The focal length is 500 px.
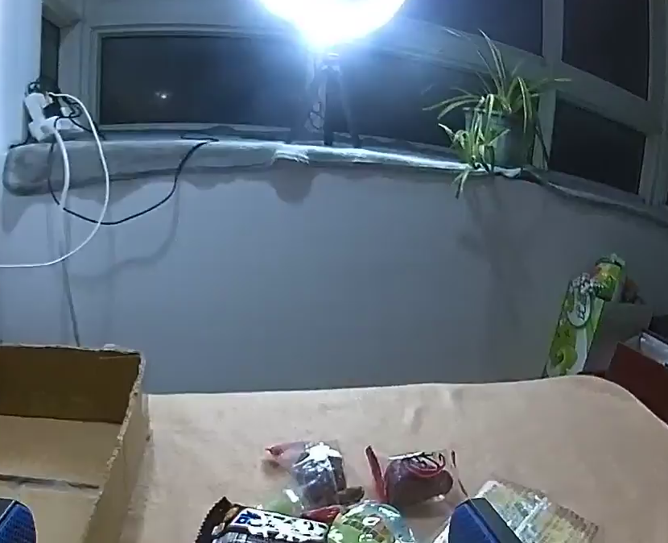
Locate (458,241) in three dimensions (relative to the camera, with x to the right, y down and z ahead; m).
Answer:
(0.226, -0.059, 0.881)

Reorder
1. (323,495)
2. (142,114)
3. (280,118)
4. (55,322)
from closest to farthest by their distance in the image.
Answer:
1. (323,495)
2. (55,322)
3. (142,114)
4. (280,118)

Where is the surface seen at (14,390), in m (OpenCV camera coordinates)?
(-0.244, 0.085, 0.316)

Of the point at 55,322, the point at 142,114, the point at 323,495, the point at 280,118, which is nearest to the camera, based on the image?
the point at 323,495

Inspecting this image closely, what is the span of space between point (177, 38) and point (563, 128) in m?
1.414

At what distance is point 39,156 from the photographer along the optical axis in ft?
2.091

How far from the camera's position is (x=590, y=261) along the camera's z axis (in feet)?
3.239

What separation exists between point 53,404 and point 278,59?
1.337 meters

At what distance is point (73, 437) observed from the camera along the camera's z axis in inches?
12.20

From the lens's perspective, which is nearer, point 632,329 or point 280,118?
point 632,329

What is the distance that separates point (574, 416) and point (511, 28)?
160.3 cm

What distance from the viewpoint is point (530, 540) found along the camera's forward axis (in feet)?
0.733

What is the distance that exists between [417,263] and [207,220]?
367mm

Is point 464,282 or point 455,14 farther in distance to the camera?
point 455,14

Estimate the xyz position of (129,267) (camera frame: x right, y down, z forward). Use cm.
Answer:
(-31.8, -1.3, 73.5)

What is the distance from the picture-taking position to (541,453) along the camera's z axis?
0.382 meters

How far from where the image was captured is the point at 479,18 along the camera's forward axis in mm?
1548

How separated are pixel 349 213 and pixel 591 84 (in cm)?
152.6

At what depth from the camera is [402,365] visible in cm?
91.9

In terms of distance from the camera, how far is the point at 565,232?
3.106ft

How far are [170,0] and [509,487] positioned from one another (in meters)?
1.475

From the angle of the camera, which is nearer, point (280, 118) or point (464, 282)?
point (464, 282)

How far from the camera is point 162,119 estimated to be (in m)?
1.391
